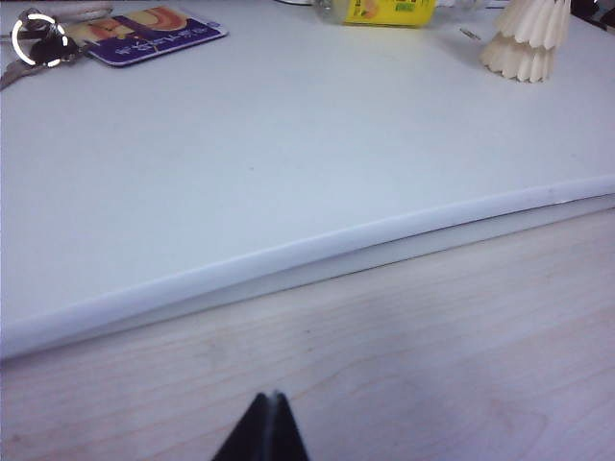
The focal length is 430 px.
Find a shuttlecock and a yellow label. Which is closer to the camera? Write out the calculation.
Shuttlecock: at (532, 26), depth: about 34.2 cm
Yellow label: at (382, 14), depth: about 40.3 cm
Depths: 34.2 < 40.3
Closer to the camera: shuttlecock
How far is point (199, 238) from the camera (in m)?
0.197
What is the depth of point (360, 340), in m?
0.239
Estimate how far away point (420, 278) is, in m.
0.276
